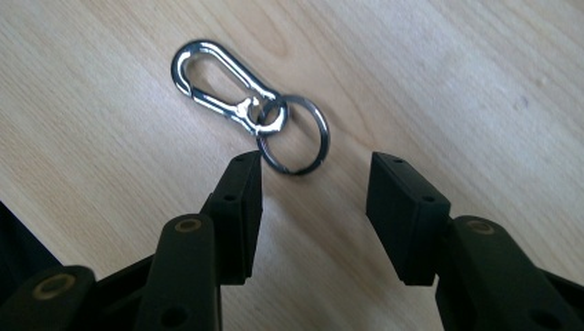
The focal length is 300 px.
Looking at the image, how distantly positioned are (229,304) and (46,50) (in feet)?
0.43

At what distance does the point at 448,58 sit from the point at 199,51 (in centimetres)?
9.3

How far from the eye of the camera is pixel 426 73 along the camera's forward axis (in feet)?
0.35

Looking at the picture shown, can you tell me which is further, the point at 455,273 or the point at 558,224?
the point at 558,224

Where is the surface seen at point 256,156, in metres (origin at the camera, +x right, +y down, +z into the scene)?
(-0.012, -0.003, 0.102)

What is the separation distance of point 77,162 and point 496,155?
16.8 centimetres

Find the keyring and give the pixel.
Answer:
(251, 106)

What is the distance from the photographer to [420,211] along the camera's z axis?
69 mm

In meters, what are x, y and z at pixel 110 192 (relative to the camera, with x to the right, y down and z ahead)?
(-0.077, 0.012, 0.127)

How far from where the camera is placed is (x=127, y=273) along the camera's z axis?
0.07 metres

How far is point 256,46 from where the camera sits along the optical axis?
115 mm

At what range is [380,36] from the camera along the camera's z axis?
0.11 meters

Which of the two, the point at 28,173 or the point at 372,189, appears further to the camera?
the point at 28,173

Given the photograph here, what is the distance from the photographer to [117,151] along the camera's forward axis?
0.12 meters

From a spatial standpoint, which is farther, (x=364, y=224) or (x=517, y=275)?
(x=364, y=224)

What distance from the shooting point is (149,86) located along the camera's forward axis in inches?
4.77

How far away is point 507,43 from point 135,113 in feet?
0.47

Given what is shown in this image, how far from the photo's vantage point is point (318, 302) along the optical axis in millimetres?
121
